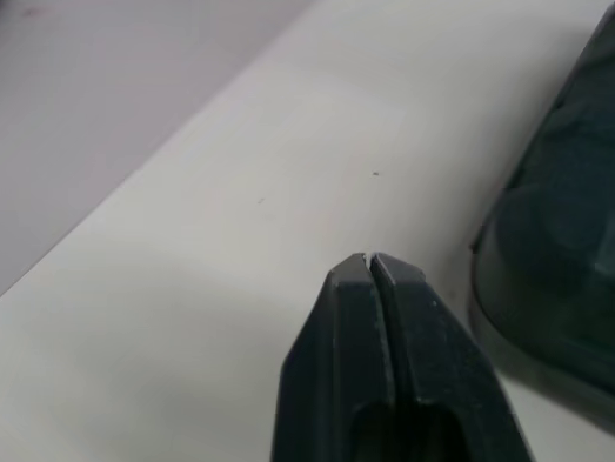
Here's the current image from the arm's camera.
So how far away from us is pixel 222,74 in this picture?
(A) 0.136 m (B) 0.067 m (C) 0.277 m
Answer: C
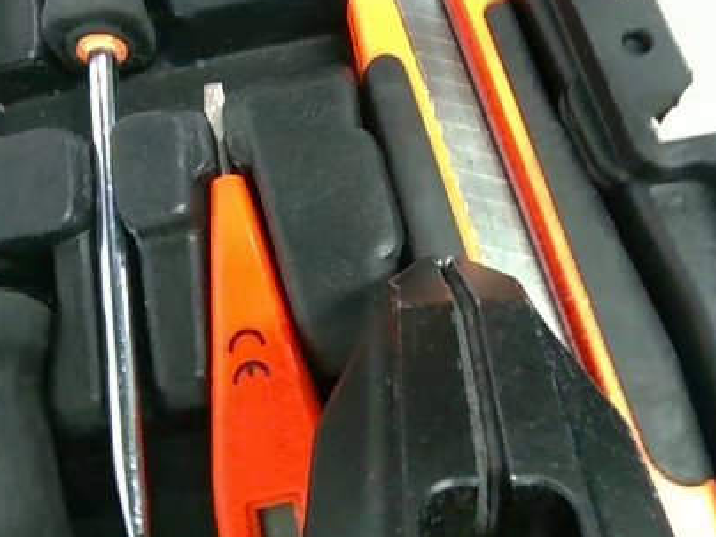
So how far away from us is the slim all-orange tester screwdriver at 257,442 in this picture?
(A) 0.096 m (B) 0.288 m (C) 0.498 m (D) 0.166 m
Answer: A
